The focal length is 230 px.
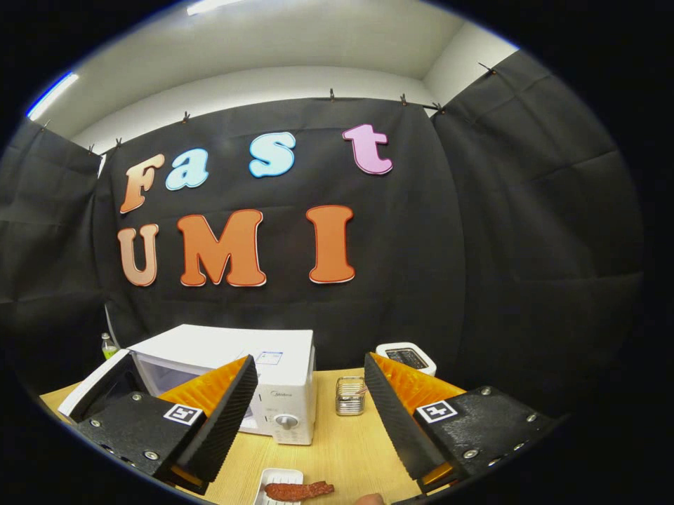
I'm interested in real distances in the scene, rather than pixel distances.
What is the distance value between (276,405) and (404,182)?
87.0 cm

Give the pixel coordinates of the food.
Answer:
(298, 489)

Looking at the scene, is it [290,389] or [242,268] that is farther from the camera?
[242,268]

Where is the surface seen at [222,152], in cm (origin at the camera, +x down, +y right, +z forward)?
(-46.6, -44.7, 73.3)

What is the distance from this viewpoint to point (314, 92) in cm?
94.8

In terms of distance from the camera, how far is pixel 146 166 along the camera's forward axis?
681 millimetres

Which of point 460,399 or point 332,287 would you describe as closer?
point 460,399

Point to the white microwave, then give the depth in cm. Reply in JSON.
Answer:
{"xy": [272, 361], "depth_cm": 35.7}

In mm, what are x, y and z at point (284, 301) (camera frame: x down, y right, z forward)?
(188, -175, 727)

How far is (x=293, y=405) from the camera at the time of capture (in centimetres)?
28.3

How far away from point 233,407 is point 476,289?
89.7 cm

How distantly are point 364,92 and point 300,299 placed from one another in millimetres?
1257

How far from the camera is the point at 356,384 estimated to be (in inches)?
20.26

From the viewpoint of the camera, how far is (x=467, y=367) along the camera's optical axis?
69.1cm

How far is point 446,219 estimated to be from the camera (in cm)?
81.3

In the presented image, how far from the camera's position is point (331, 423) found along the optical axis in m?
0.38

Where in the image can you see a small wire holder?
[349, 396]

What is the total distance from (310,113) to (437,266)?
2.891 ft

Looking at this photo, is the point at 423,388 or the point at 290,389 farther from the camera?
the point at 290,389

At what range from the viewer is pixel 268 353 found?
1.290 ft
